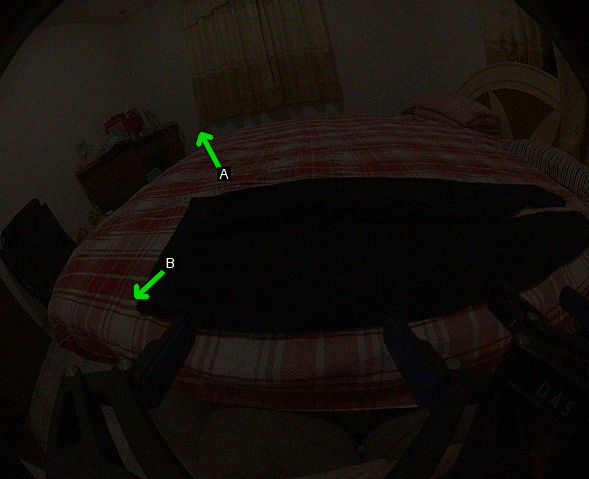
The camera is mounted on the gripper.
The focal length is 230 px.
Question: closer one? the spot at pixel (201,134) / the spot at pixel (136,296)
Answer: spot at pixel (136,296)

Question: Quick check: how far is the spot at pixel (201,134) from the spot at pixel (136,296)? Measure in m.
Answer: 2.446

